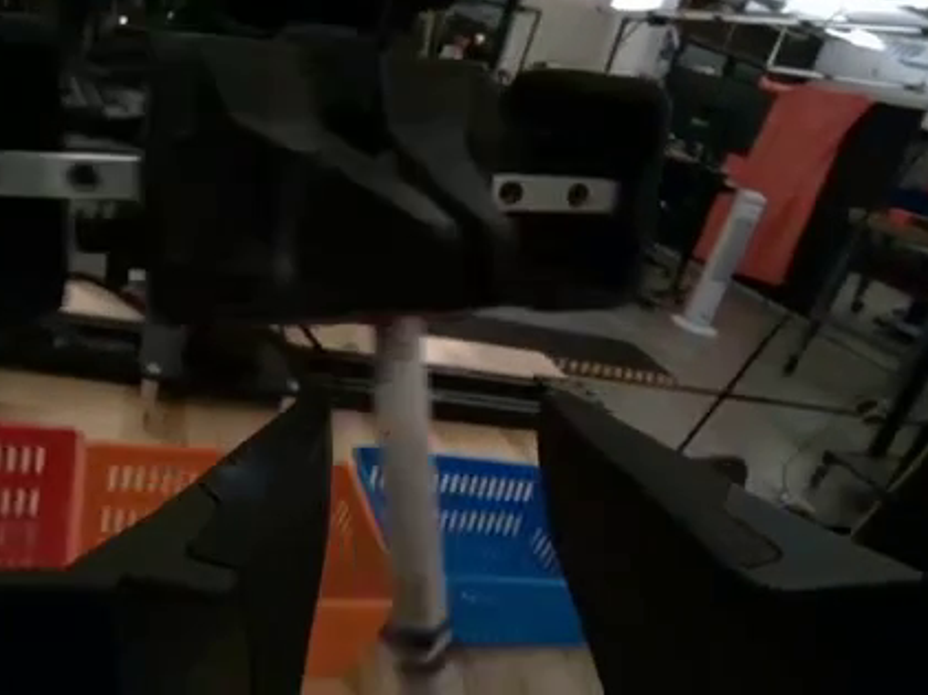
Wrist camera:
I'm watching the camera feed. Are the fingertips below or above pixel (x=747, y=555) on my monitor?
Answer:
Above.
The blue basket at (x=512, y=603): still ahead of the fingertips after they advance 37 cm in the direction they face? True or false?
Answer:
False.
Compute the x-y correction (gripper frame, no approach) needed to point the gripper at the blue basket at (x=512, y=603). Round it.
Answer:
7 cm right; 22 cm down.
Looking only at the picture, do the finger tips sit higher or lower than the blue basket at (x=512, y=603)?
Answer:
Higher.
